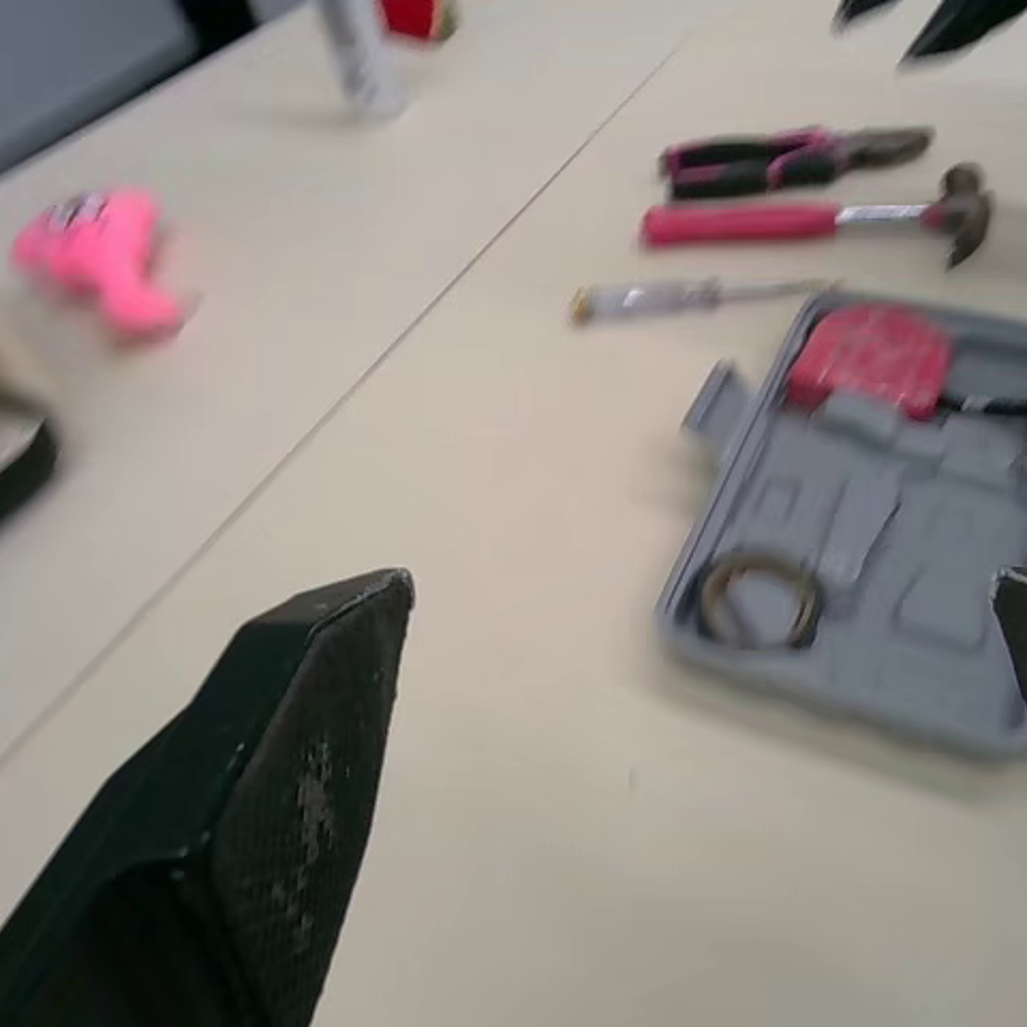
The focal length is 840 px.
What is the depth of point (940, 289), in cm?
40.3
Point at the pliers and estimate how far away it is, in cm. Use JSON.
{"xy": [726, 165], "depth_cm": 47.5}
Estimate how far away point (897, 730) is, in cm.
25.5
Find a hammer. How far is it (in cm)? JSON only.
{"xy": [959, 215], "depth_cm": 41.9}
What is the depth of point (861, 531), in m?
0.285
